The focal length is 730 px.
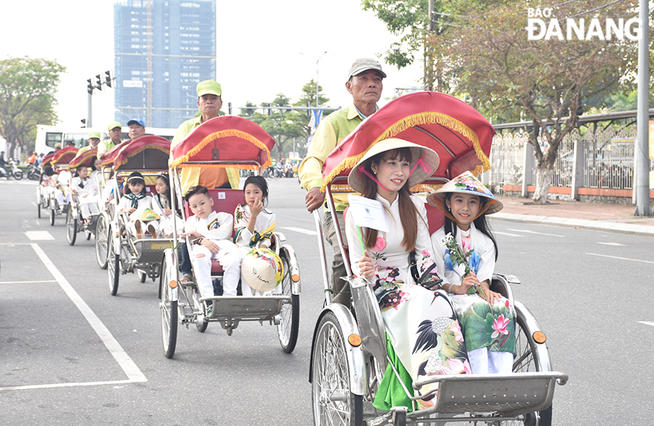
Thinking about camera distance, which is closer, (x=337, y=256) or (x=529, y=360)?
(x=529, y=360)

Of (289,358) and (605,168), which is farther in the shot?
(605,168)

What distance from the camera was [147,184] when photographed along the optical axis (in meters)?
10.2

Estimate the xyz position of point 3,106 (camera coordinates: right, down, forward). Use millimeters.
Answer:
(-31001, -10217, 70125)

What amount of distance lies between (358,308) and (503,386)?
84cm

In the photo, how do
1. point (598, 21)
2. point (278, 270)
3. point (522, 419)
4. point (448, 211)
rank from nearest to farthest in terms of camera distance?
point (522, 419), point (448, 211), point (278, 270), point (598, 21)

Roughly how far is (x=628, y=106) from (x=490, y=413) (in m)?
77.5

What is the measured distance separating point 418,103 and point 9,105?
7414cm

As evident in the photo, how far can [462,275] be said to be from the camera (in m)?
3.85

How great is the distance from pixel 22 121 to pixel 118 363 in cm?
7280

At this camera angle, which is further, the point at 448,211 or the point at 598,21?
the point at 598,21

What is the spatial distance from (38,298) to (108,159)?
288cm

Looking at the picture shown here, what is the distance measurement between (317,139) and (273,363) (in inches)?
74.6

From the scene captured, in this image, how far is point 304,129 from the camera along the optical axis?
252ft

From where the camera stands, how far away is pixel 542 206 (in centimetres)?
2448

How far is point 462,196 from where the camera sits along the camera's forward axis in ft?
13.1

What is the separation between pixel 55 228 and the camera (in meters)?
16.5

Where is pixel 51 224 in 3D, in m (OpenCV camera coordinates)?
(-6.49, 0.27, 17.25)

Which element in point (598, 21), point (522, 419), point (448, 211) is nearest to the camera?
point (522, 419)

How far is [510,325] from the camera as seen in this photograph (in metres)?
3.43

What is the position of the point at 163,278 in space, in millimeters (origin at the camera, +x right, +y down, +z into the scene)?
(-1405, 564, 6266)

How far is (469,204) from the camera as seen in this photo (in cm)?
399

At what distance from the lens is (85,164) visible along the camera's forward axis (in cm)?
1372
